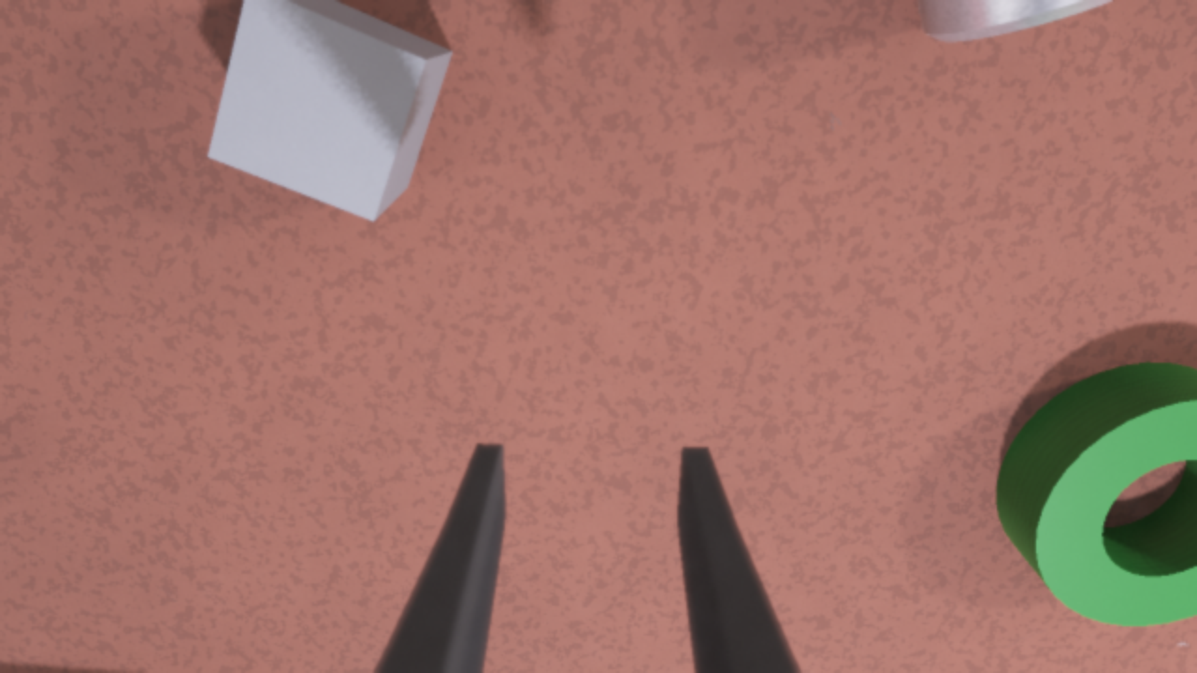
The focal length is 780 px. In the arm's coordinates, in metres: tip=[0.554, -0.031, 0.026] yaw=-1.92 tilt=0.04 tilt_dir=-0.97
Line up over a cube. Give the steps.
Cube: at (328, 101)
Spot straight below the gripper: (587, 273)
Gap right in the image ≈ -0.043 m
Gap up in the image ≈ 0.040 m
Image right, in the arm's axes = (cos(yaw), sin(yaw)) = (cos(-1.92), sin(-1.92)) = (-0.342, -0.940)
Image up, in the arm's axes = (-sin(yaw), cos(yaw)) = (0.940, -0.342)
Move = gap right * image right + gap up * image up = -0.043 * (-0.342, -0.940) + 0.040 * (0.940, -0.342) = (0.052, 0.027) m
Goal = tip + move = (0.554, -0.031) + (0.052, 0.027) = (0.606, -0.004) m
Distance to move = sqrt(0.052^2 + 0.027^2) = 0.059 m
Lined up before the move (within 0.02 m)? 0.059 >= 0.02, so no
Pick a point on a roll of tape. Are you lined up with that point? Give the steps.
Roll of tape: at (1081, 483)
Spot straight below the gripper: (587, 273)
Gap right in the image ≈ 0.110 m
Gap up in the image ≈ -0.042 m
Image right, in the arm's axes = (cos(yaw), sin(yaw)) = (cos(-1.92), sin(-1.92)) = (-0.342, -0.940)
Image up, in the arm's axes = (-sin(yaw), cos(yaw)) = (0.940, -0.342)
Move = gap right * image right + gap up * image up = 0.110 * (-0.342, -0.940) + (-0.042) * (0.940, -0.342) = (-0.077, -0.089) m
Goal = tip + move = (0.554, -0.031) + (-0.077, -0.089) = (0.477, -0.120) m
Distance to move = sqrt((-0.077)^2 + (-0.089)^2) = 0.118 m
Lined up (within 0.02 m)? 0.118 >= 0.02, so no
